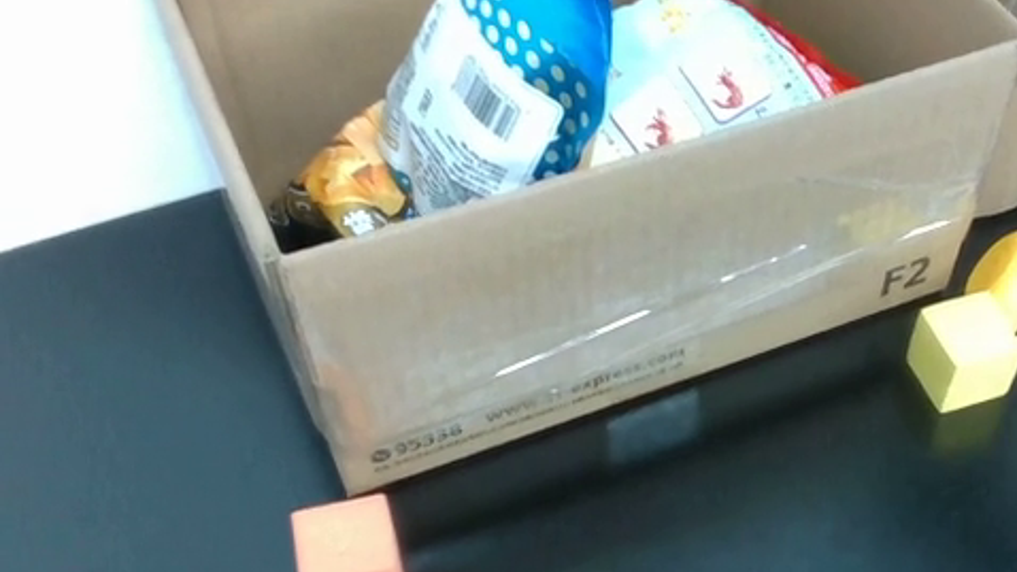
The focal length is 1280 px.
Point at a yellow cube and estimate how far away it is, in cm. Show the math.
Location: (967, 349)
Edges: (912, 369), (1015, 334)
Apparent size = √((1015 − 912)² + (369 − 334)²) = 109 px
True size ≈ 5.0 cm
Depth = focal length × true size / apparent size = 1280 × 5.0 / 109 = 58.7 cm
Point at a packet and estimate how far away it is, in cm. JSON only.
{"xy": [707, 62], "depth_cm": 56.9}
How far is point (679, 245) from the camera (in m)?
0.517
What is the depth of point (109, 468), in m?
0.569
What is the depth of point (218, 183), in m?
0.670
